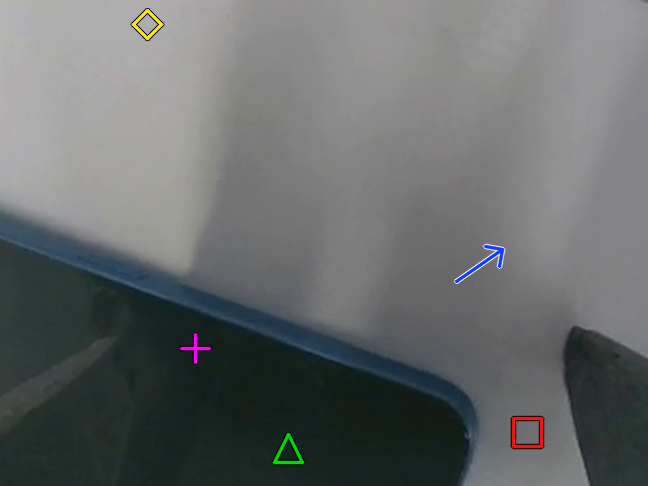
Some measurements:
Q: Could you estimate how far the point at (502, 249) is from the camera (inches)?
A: The camera is 5.7 inches from the point at (502, 249).
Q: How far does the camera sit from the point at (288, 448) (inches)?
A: Approximately 6.8 inches.
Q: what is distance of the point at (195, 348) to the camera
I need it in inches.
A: About 6.9 inches from the camera.
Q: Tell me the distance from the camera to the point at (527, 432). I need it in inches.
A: Its depth is about 6.1 inches.
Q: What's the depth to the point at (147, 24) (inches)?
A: 6.3 inches, roughly.
